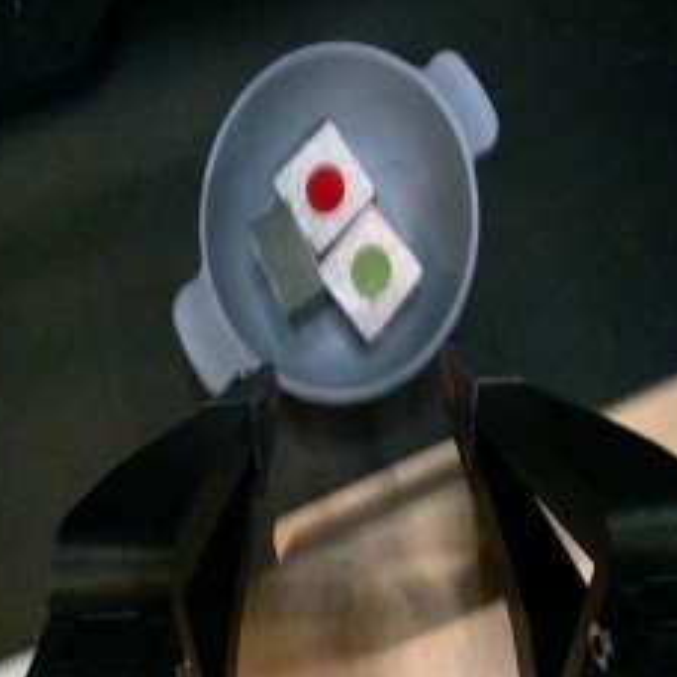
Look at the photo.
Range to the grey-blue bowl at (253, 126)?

approximately 21.8cm

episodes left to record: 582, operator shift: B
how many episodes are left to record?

There are 582 episodes left to record.

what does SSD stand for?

solid-state drive

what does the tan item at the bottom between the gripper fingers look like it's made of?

wood, by the look of it

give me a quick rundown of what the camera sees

A two-handled bowl sits on a dark surface with three blocks in it, two of them showing a round dot on top. Black gripper fingers reach in from the bottom corners, with a tan, flat-looking item visible between them.

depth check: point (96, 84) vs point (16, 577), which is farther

point (96, 84)

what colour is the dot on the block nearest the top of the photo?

red

